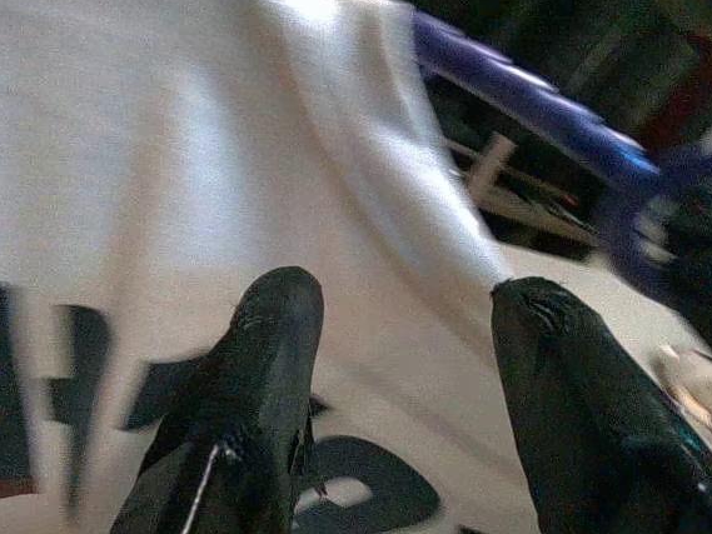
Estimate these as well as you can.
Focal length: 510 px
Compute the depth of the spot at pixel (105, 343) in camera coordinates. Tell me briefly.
It's 0.178 metres away.
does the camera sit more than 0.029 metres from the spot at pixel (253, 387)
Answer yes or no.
yes
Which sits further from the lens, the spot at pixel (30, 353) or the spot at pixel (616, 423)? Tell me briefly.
It's the spot at pixel (30, 353).
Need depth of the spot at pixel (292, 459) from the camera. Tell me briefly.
It's 0.071 metres away.
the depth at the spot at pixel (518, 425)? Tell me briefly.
0.079 metres, roughly.
